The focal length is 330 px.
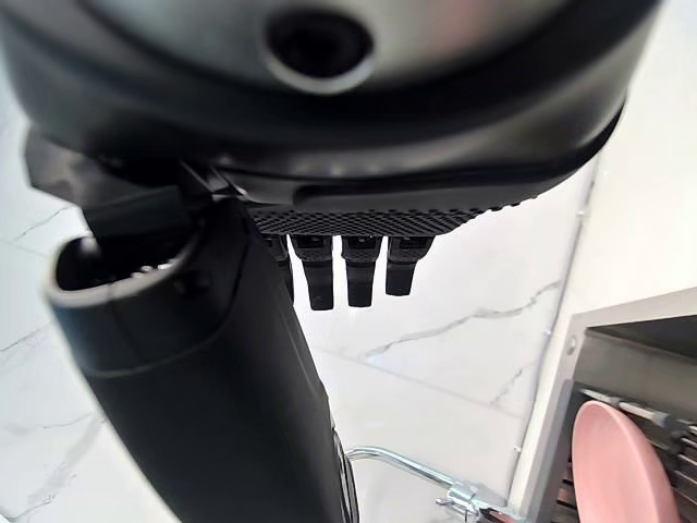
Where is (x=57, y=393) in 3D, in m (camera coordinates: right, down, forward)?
(-0.500, 0.208, 0.561)

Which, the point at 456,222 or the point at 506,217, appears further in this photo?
the point at 506,217

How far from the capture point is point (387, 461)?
1.639 ft

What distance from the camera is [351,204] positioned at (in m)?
0.064

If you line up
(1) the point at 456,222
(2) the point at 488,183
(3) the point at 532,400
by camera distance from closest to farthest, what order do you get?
(2) the point at 488,183
(1) the point at 456,222
(3) the point at 532,400

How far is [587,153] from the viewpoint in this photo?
6.2 cm

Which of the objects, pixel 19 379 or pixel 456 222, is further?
pixel 19 379

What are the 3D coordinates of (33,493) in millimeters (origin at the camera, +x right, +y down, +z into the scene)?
(-526, 368, 534)

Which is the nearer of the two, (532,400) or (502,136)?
(502,136)

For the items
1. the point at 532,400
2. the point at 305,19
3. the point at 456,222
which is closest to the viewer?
the point at 305,19

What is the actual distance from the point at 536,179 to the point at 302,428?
0.068 metres

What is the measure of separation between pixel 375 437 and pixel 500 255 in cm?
37.6

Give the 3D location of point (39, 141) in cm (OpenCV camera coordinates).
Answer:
(-4.7, -2.0, 5.0)

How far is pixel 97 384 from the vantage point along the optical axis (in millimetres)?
50

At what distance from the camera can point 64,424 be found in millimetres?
552

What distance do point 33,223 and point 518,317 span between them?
2.956 feet

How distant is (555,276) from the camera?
0.549 m

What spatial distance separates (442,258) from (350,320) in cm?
20.0

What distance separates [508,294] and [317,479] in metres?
0.558

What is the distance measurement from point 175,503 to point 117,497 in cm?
65.5

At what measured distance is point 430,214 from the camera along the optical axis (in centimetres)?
8.1

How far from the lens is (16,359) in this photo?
1.886ft

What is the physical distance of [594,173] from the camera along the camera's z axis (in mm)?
551
